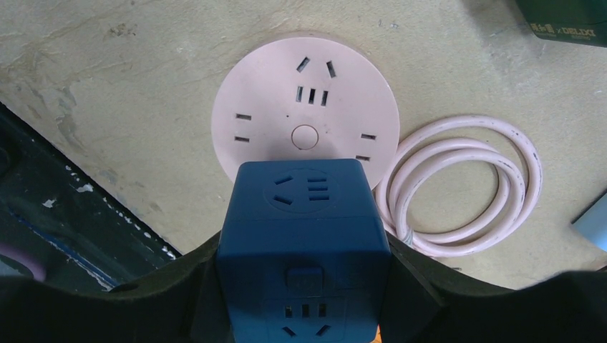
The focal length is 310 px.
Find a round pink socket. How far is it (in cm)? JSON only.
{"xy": [304, 107], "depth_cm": 15.8}
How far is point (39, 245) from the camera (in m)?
0.233
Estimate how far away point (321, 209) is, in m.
0.111
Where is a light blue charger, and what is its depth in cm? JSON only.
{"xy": [590, 224], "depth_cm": 21.1}
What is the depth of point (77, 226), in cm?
22.8
